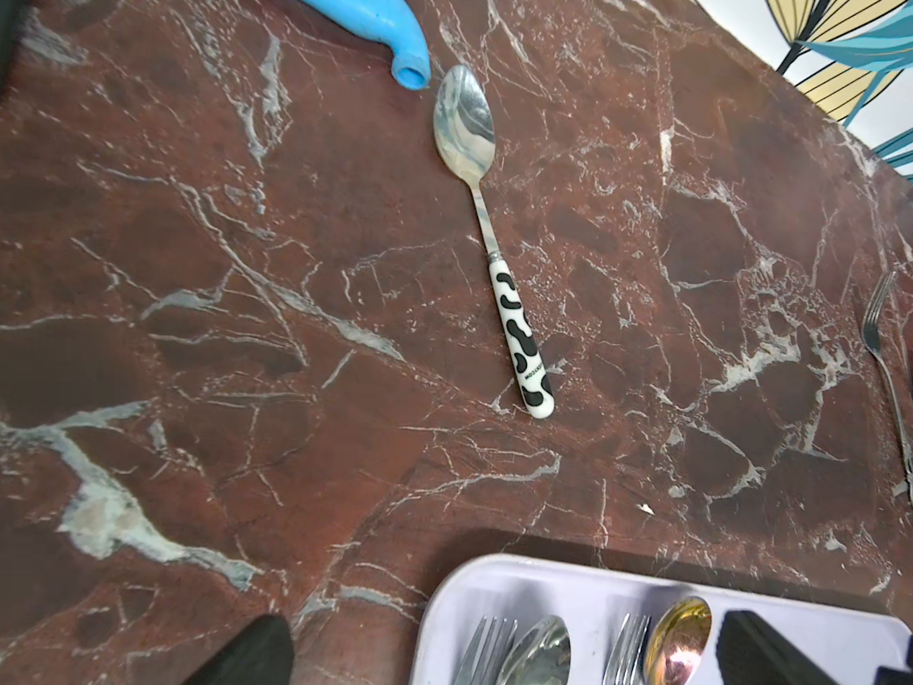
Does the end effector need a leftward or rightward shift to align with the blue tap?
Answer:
Left.
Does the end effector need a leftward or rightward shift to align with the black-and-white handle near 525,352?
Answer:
Right.
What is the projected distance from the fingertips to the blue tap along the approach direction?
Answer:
216 mm.
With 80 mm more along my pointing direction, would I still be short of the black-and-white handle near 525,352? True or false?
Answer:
True.
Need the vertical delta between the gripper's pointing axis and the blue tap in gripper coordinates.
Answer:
142 mm up.
